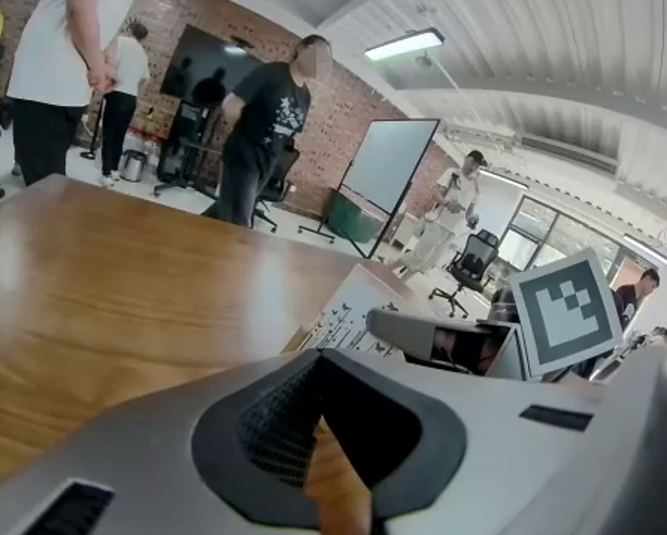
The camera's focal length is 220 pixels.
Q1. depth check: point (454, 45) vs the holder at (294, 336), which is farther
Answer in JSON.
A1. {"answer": "point (454, 45)"}

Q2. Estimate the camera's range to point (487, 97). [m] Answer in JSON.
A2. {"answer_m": 2.378}

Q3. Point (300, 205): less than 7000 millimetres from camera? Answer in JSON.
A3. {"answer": true}

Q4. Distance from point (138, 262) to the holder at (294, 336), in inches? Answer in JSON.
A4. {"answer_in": 10.1}

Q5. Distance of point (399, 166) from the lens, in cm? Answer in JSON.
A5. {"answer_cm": 182.7}

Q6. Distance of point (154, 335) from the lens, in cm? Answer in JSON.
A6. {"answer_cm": 20.8}

